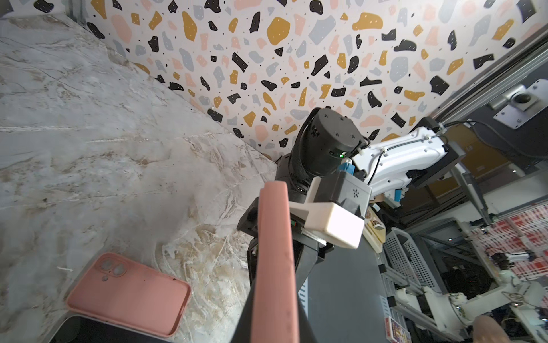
Q: Figure out the depth difference between the surface at (347, 281) and the closer surface at (81, 280)
Answer in inches. A rough figure will do.
A: 13 inches.
Q: Less than 8 inches between the lens and the surface at (301, 16)? Reply YES or NO.
A: NO.
Q: Less than 33 inches between the lens and the surface at (356, 293)? Reply YES or NO.
A: YES.
